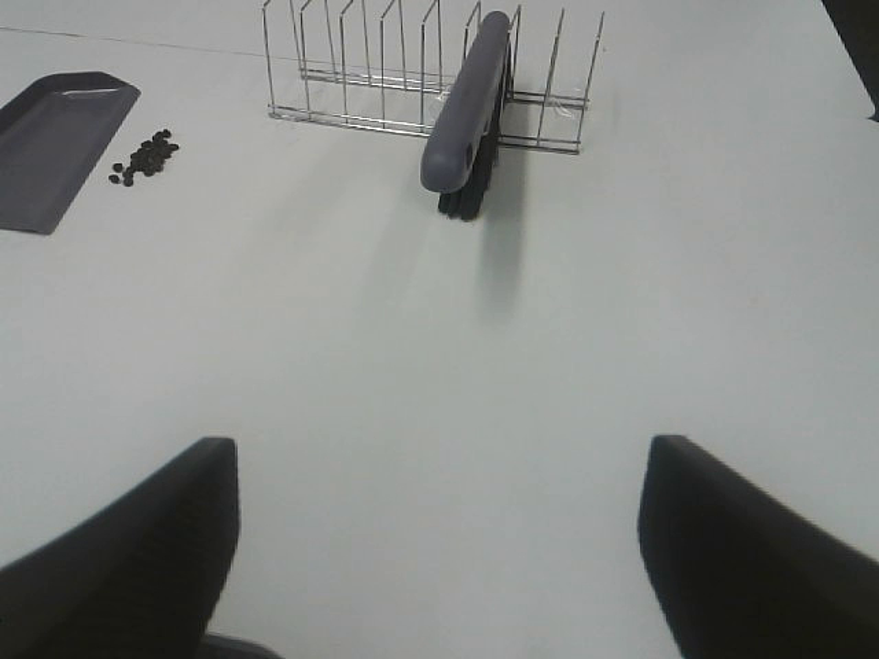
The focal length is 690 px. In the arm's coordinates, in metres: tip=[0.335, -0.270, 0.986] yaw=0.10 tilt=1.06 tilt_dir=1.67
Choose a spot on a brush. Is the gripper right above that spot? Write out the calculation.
Brush: at (469, 118)
Where the gripper would land: below the image
Offset right in the image ≈ 0.025 m
Offset up in the image ≈ 0.322 m
Image right, in the arm's axes = (cos(yaw), sin(yaw)) = (cos(0.10), sin(0.10)) = (0.995, 0.100)
Image up, in the arm's axes = (-sin(yaw), cos(yaw)) = (-0.100, 0.995)
Move = offset right × image right + offset up × image up = 0.025 × (0.995, 0.100) + 0.322 × (-0.100, 0.995) = (-0.007, 0.323) m
Goal = tip + move = (0.335, -0.270) + (-0.007, 0.323) = (0.328, 0.053) m
Length of the move = √((-0.007)² + 0.323²) = 0.323 m
Lined up (within 0.02 m)? 0.323 ≥ 0.02, so no
